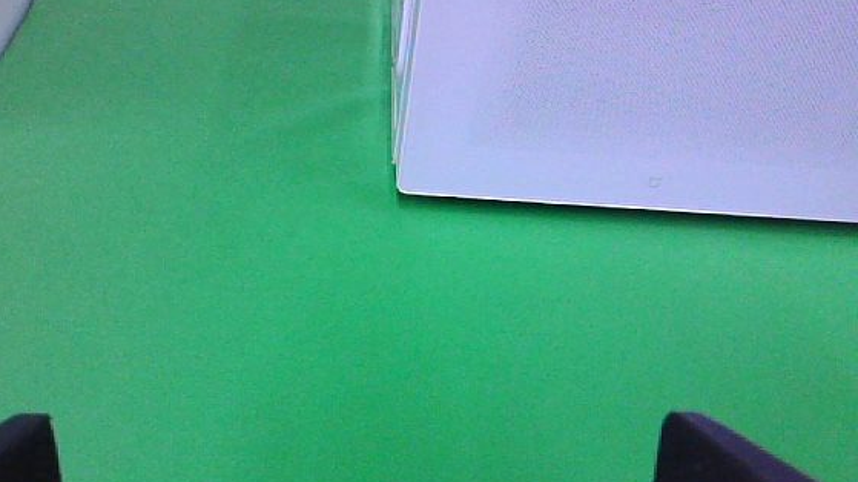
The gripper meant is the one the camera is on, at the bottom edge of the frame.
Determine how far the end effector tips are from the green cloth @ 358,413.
Distance is 27.9cm.
